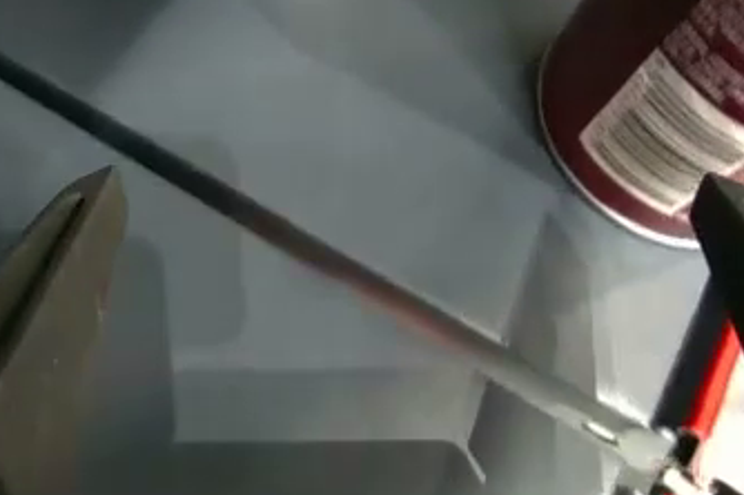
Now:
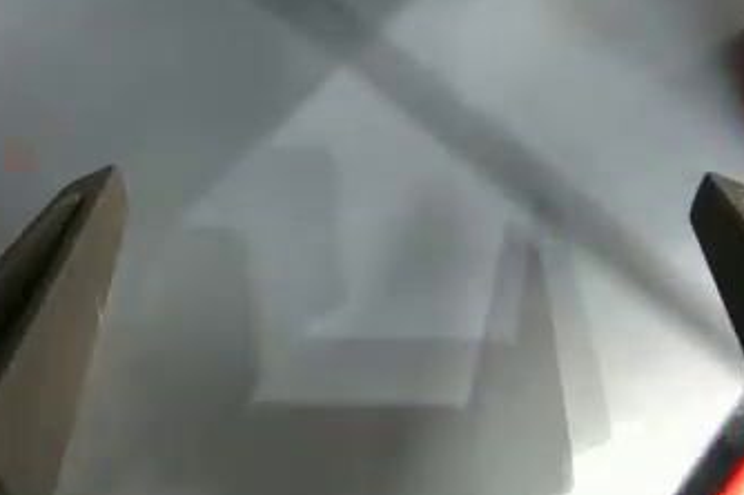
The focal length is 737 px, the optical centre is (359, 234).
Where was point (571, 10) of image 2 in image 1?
[344, 33]
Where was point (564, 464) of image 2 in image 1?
out of view
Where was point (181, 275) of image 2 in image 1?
out of view
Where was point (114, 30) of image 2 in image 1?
out of view
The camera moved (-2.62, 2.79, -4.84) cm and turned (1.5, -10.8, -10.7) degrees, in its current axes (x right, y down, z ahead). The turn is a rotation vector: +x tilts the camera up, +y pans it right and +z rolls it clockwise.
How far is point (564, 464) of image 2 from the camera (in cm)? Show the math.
In image 1: out of view, so can't triangulate
Estimated depth ≈ 17.4 cm
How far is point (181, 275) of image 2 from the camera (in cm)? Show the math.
In image 1: out of view, so can't triangulate
Estimated depth ≈ 19.2 cm
